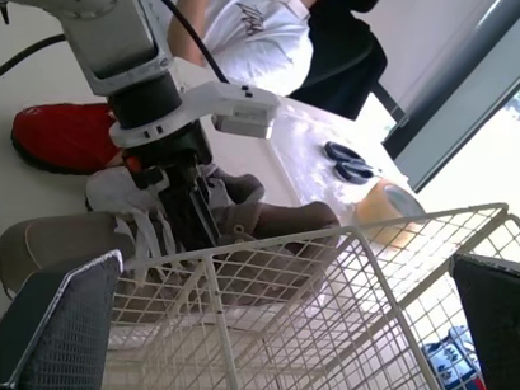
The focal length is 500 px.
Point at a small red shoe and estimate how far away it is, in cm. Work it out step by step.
Location: (61, 137)
Opposite edges: (64, 104), (66, 172)
Apparent span = sqrt((66 - 64)**2 + (172 - 104)**2) = 68 px
Actual span ~ 6.1 cm
Distance = focal length * actual span / apparent span = 500 * 6.1 / 68 = 44.9 cm
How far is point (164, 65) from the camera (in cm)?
32.6
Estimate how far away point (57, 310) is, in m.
0.071
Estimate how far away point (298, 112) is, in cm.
81.5
